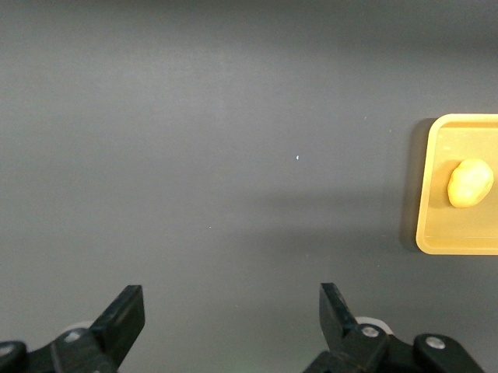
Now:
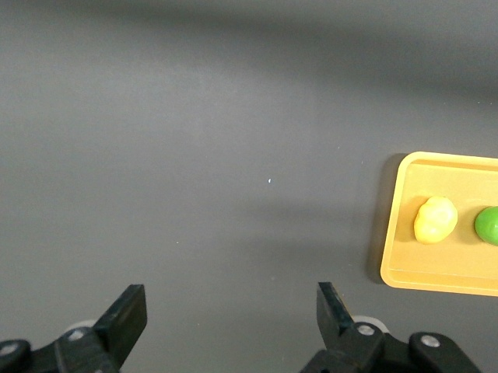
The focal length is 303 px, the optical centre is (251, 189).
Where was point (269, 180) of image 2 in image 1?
[297, 157]
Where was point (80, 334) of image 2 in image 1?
on the gripper
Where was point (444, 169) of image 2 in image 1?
[476, 130]
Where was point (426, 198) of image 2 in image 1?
[459, 161]
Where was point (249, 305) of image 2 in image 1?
[285, 284]
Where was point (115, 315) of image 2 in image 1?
on the gripper
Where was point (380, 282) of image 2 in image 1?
[416, 250]
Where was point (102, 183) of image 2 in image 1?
[131, 174]
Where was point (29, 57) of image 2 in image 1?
[50, 54]
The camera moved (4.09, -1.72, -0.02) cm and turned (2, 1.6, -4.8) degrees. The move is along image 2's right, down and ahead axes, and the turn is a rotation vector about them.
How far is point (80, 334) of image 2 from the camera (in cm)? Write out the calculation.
Match in image 1: it moves with the camera, so can't triangulate
Depth by eye: about 10.6 cm
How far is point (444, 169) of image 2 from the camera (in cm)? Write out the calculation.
Match in image 1: (476, 130)
Lens distortion: small
Corrected for the turn = (476, 130) rotated by (-2, -1.6, 4.8) degrees = (466, 160)
Shift in x = 466 - 444 = 22 px
Pixels from centre = 466 - 251 = 215 px
Depth = (focal length * move right - pixels from centre * move ahead) / shift = (303 * 4.09 - 215 * (-0.02)) / 22 = (1239.27 - (-4.3)) / 22 = 1243.57 / 22 = 56.5 cm
